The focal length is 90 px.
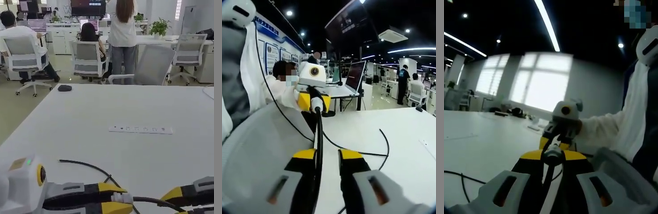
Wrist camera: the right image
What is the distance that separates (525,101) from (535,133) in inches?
72.88

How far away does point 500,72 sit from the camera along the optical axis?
2.858 m

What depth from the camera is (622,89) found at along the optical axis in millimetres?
2055

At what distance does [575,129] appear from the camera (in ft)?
0.834

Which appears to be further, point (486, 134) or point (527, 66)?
point (527, 66)

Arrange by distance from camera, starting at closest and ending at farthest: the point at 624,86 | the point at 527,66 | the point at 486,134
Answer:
the point at 486,134, the point at 624,86, the point at 527,66

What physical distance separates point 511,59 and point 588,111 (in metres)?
2.955

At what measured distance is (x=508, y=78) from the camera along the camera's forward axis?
109.32 inches

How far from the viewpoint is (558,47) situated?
200.7 cm

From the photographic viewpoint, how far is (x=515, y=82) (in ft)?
8.936

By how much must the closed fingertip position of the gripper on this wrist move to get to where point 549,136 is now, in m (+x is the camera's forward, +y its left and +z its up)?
(0.116, 0.009, -0.016)

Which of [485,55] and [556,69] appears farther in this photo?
[485,55]

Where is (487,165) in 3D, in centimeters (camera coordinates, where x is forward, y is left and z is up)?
(27.3, 26.8, -24.7)

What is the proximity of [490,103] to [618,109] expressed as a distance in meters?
2.958

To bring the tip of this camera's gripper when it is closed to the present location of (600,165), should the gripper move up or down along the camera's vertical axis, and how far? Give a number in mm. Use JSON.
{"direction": "down", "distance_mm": 124}

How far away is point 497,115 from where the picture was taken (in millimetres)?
1194

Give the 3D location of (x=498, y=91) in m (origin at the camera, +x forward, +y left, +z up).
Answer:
(2.823, 1.780, 0.524)

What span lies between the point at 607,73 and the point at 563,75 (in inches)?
49.55

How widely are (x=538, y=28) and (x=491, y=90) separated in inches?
101.83

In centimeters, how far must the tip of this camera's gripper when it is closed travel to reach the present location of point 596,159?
22.6

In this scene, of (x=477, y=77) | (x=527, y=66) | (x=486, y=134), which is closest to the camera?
(x=486, y=134)

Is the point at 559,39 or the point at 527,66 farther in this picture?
the point at 527,66

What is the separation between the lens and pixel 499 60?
9.559ft

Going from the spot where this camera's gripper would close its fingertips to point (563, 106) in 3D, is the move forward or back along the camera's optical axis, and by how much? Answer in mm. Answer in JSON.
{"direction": "forward", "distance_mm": 145}

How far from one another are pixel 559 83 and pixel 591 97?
915 mm

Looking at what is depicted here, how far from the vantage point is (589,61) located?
2.277 metres

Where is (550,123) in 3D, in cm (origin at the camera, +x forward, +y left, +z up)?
(27.3, 0.3, -4.8)
